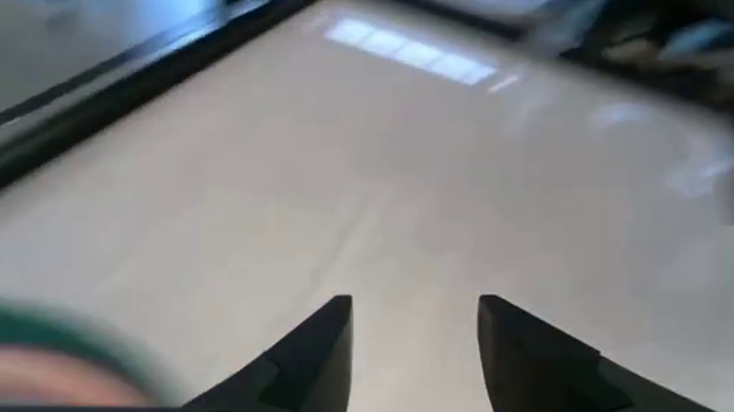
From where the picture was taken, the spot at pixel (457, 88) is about 0.484 m away.
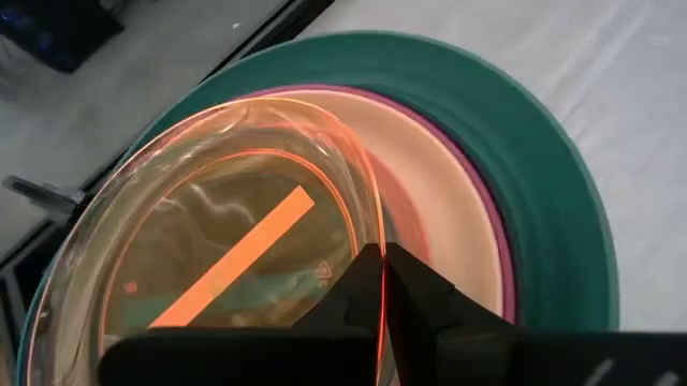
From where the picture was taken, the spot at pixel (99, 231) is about 0.160 m away.
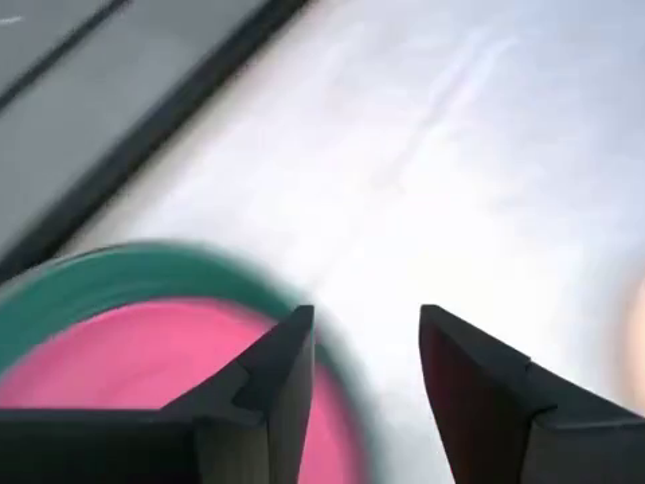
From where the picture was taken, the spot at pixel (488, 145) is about 0.314 m away.
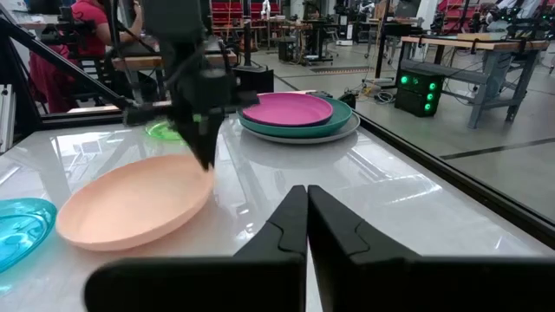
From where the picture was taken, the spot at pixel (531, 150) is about 2.490 m away.
